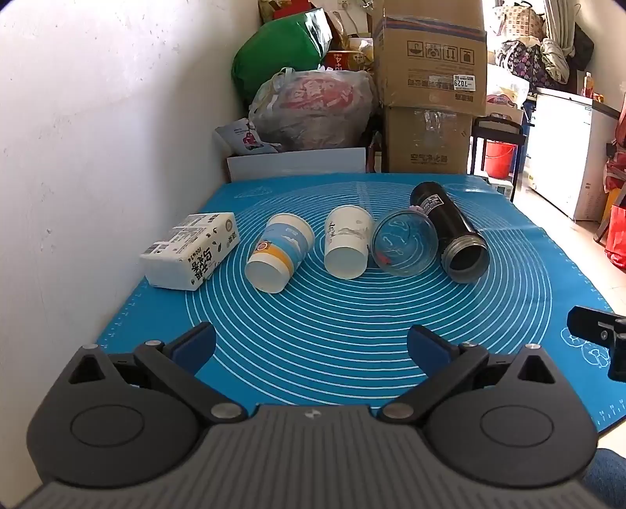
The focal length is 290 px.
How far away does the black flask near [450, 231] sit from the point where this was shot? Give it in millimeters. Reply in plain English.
The black flask near [450, 231] is at a depth of 327 millimeters.
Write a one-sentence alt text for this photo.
A black gripper faces a row of cups, a bottle and a white package on a blue mat, with bags and cardboard boxes piled behind.
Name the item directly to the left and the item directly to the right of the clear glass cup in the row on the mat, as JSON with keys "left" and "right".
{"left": "white paper cup", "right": "black bottle"}
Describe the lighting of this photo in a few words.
Bright and fairly even
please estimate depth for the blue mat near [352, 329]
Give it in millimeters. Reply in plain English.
The camera is separated from the blue mat near [352, 329] by 287 millimeters.
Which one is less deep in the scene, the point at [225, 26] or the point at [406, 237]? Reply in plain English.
Between the point at [225, 26] and the point at [406, 237], the one that comes first in depth is the point at [406, 237].
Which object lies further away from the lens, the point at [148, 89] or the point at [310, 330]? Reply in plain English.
Of the pair the point at [148, 89] and the point at [310, 330], the one farther out is the point at [148, 89].
